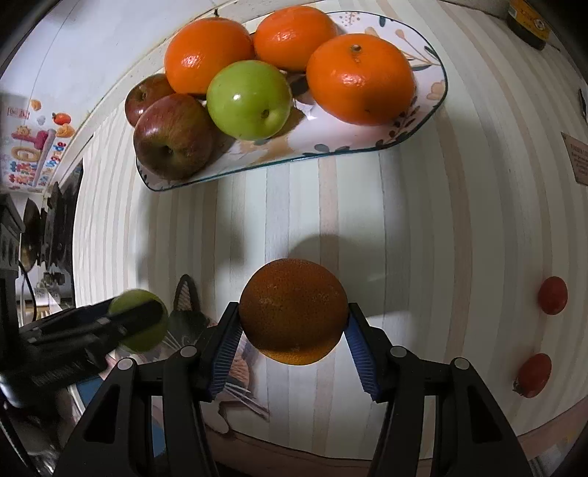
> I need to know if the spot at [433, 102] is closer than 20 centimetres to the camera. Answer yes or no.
Yes
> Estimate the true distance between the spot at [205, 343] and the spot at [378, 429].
About 0.141 metres, straight-line.
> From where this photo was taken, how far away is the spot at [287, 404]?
Depth: 0.144 metres.
